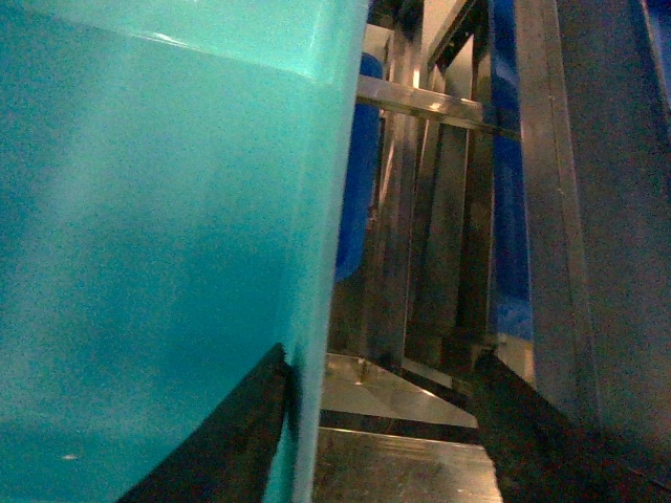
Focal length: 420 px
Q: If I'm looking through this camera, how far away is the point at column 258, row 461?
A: Roughly 79 millimeters
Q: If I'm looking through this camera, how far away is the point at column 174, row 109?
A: Roughly 186 millimeters
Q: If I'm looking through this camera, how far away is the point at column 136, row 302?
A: Roughly 167 millimeters
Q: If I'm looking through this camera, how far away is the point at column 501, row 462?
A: Roughly 85 millimeters
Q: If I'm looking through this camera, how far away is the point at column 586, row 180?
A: Roughly 216 millimeters
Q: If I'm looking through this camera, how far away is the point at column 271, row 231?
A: Roughly 179 millimeters
